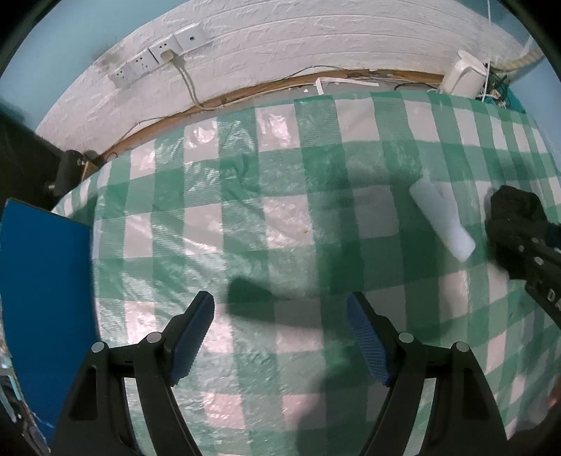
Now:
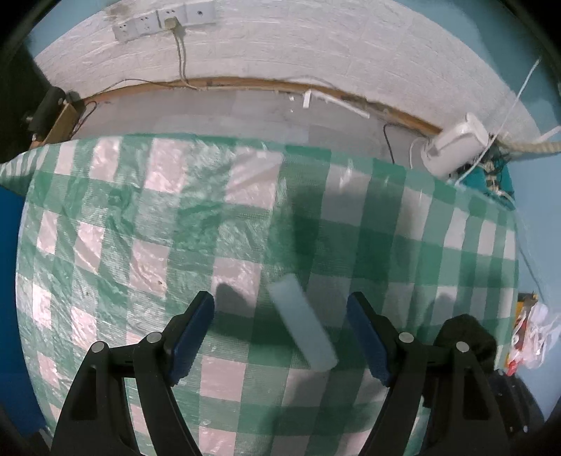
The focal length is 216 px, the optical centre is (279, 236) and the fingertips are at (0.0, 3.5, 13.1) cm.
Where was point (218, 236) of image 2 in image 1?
[348, 171]
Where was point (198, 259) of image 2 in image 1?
[337, 195]
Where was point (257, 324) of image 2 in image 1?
[403, 237]
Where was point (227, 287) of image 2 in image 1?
[370, 212]
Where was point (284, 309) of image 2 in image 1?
[426, 207]
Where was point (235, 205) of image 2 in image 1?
[350, 143]
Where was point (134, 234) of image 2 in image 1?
[263, 194]
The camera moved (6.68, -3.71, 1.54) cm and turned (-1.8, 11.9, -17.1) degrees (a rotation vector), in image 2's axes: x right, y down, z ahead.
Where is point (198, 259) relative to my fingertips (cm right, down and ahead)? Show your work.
Same point in image 1: (337, 195)
Lens distortion: small
Corrected for the turn = (337, 195) rotated by (1.8, -11.9, 17.1) degrees = (302, 201)
Parallax in x = 302 - 198 = 104 px
Pixels from centre = 302 - 279 = 23 px
Depth = (focal length * move right - pixels from centre * move ahead) / parallax = (216 * 6.68 - 23 * 1.54) / 104 = (1442.88 - 35.42) / 104 = 1407.46 / 104 = 13.5 cm
Right of the camera ~ -5.3 cm
Down from the camera ~ 1.5 cm
Offset = (right, down, depth) - fingertips = (-5.3, 1.5, 13.5) - (0.0, 3.5, 13.1) = (-5.3, -2.0, 0.4) cm
Between the fingers? no
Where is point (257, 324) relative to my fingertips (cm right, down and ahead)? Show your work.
Same point in image 1: (403, 237)
Lens distortion: too large to triangulate
Depth ~ 12.8 cm
Right of the camera ~ -1.4 cm
Down from the camera ~ 5.6 cm
Offset = (right, down, depth) - fingertips = (-1.4, 5.6, 12.8) - (0.0, 3.5, 13.1) = (-1.4, 2.1, -0.3) cm
Between the fingers? no
